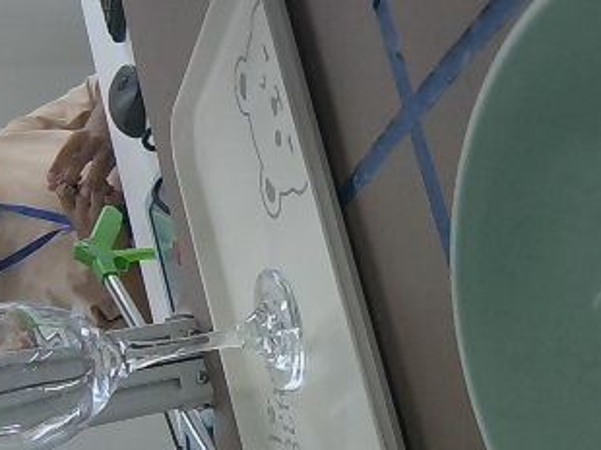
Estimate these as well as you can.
larger camera distance the point at column 537, row 138 or the point at column 254, row 416: The point at column 254, row 416
larger camera distance the point at column 561, row 111 or the point at column 441, row 338: The point at column 441, row 338
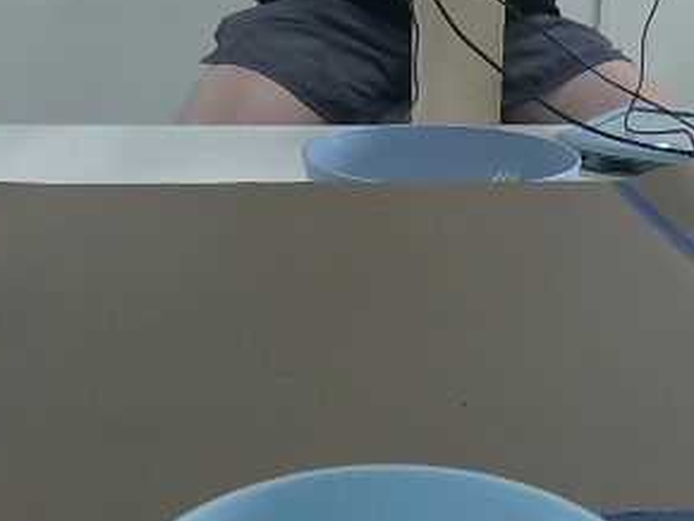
larger camera distance the point at column 611, row 89 or the point at column 654, row 192: The point at column 611, row 89
larger camera distance the point at column 544, row 158 or the point at column 278, row 139: The point at column 278, row 139
